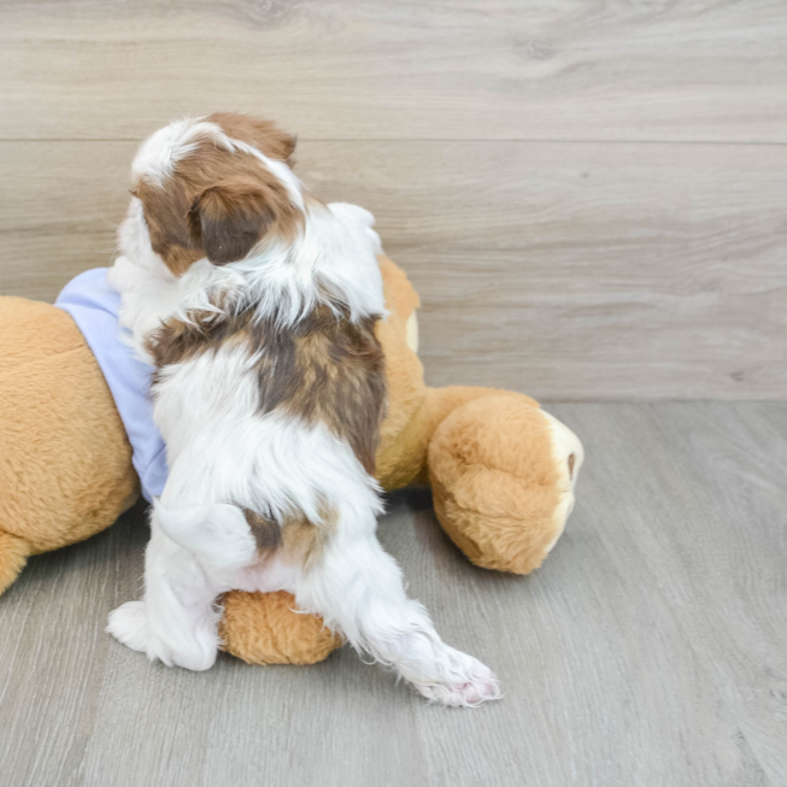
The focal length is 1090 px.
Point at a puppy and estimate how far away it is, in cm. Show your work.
Position in the image: (263, 404)
Opposite edges: (205, 119), (422, 693)
Size in pixels = √((422 - 205)² + (693 - 119)²) = 614 px
True size ≈ 29.3 cm
Depth = focal length · true size / size in pixels = 1090 · 29.3 / 614 = 52.0 cm
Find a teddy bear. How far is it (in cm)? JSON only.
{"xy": [71, 468], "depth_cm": 57.5}
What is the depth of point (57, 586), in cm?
60.8
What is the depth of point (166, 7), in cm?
65.7
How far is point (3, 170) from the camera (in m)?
0.697
